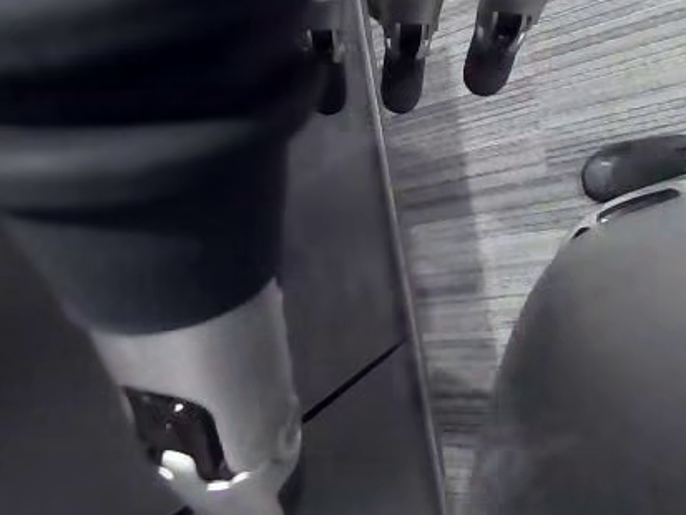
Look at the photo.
Input: How far are the surface at <436, 200> and the surface at <504, 346> from each other, in metres?
Output: 0.201 metres.
Input: Nearer to camera: the surface at <504, 346>, or the surface at <681, 10>?
Output: The surface at <681, 10>.
Input: Judging by depth only, is the surface at <436, 200> nearer to the viewer than the surface at <587, 72>? Write 1 for yes and 0 for no.
Output: 0
Input: How far is the surface at <442, 67> located from the surface at <623, 115>, in metres?
Output: 0.215 metres.
Input: What is the depth value of the surface at <442, 67>, in metres?
Output: 0.630 metres.
Input: Say the depth of the surface at <519, 293>. Answer in metres.
Output: 0.616 metres.
Input: What distance is the surface at <623, 115> from the camera at, in metres?
Output: 0.541 metres.
